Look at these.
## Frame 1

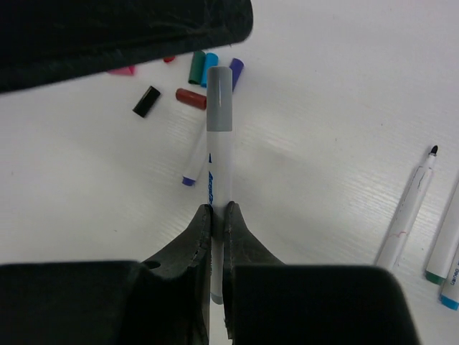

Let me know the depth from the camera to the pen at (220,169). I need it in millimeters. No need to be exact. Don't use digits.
One hundred thirty-six millimetres.

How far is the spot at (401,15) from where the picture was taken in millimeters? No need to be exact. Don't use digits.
Two hundred thirty-four millimetres.

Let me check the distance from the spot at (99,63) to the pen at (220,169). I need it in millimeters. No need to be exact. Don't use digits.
Eighty-one millimetres.

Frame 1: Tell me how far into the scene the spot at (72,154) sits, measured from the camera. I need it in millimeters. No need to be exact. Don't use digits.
Two hundred eighty-eight millimetres.

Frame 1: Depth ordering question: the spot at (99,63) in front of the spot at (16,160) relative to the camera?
Yes.

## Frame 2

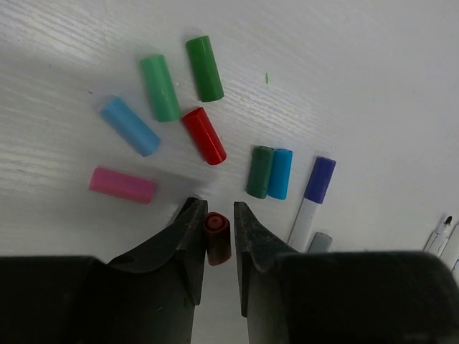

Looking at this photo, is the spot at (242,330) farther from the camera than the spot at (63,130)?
Yes.

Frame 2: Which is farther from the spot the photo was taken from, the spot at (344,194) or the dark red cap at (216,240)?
The spot at (344,194).

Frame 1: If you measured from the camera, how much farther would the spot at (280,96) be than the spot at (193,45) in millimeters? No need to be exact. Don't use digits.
One hundred seventy-five millimetres.

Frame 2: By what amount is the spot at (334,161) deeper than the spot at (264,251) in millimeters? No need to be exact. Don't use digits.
One hundred one millimetres.

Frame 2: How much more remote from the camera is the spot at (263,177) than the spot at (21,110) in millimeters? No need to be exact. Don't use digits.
Forty-six millimetres.

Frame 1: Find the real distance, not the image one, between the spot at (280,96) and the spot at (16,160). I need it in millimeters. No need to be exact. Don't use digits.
Two hundred eighty-four millimetres.

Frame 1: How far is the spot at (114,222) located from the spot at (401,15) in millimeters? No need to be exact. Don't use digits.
Three hundred fourteen millimetres.

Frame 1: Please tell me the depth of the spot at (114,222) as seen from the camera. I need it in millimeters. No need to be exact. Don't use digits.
Two hundred seventy-three millimetres.

